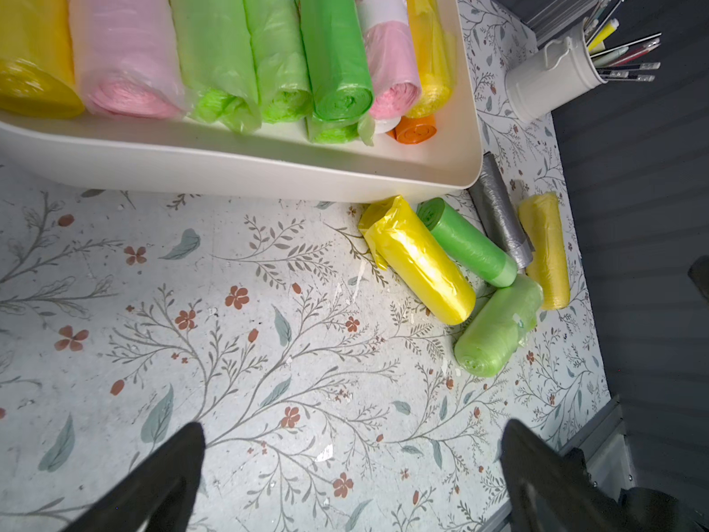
camera range gap the spot at pixel [602, 65] over the spot at pixel [121, 260]:
10.8in
measured depth of the spot at pixel [39, 241]:
6.5in
the spot at pixel [373, 64] z distance from camera:
9.0in
farther item, the spot at pixel [177, 450] vs the spot at pixel [538, 172]:
the spot at pixel [538, 172]
direct distance the spot at pixel [538, 172]–the spot at pixel [39, 241]:
25.4in
the spot at pixel [622, 90] distance to camera:
21.9in
